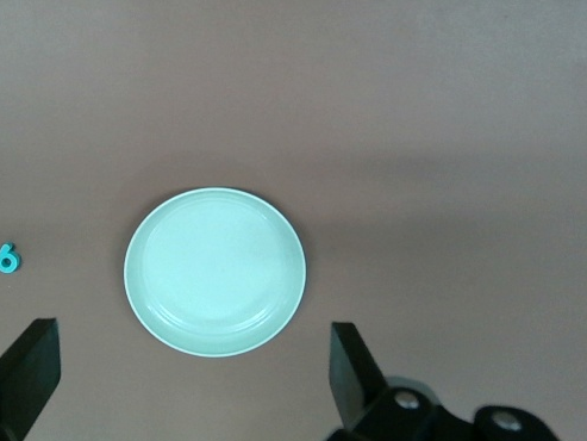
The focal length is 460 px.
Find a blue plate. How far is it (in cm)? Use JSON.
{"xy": [214, 274], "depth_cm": 52.3}
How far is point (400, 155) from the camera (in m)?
0.51
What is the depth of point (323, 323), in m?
0.54
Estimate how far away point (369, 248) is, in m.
0.53
